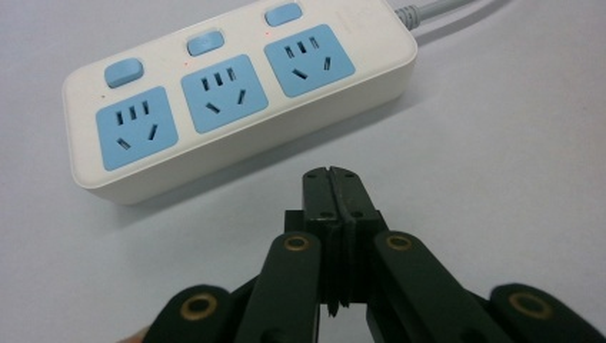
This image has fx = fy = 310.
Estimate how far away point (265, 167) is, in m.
0.159
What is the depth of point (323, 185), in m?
0.101
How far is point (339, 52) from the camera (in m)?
0.145
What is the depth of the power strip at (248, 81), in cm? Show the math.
True span ≈ 16.3 cm
Opposite edges: (71, 149), (400, 23)
Span in pixels = √((400 - 71)² + (149 - 23)²) = 352 px
Distance from the camera = focal length × true span / span in pixels = 310 × 16.3 / 352 = 14.4 cm
